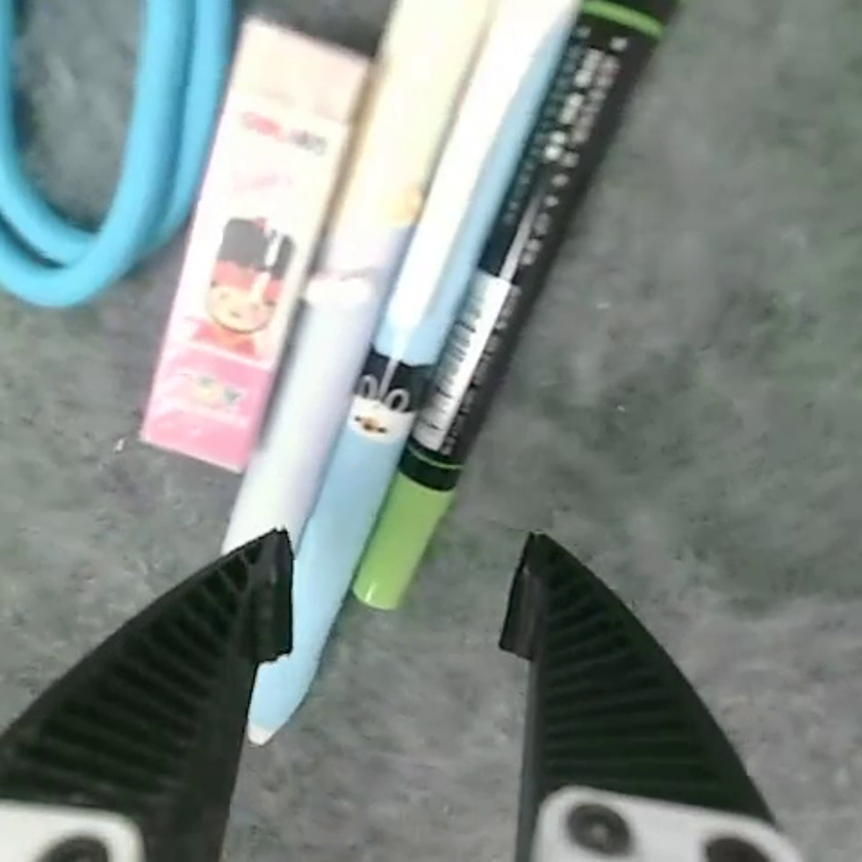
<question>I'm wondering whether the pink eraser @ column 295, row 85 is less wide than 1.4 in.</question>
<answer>Yes</answer>
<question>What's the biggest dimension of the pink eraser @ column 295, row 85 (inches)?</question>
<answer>~2.3 in</answer>
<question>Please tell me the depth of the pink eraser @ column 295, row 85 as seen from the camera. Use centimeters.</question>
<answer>~10.3 cm</answer>
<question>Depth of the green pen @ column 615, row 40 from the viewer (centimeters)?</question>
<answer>~10.9 cm</answer>
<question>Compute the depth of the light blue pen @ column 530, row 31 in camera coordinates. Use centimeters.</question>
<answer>~10.9 cm</answer>
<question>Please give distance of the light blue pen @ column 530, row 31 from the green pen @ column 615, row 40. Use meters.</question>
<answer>~0.011 m</answer>
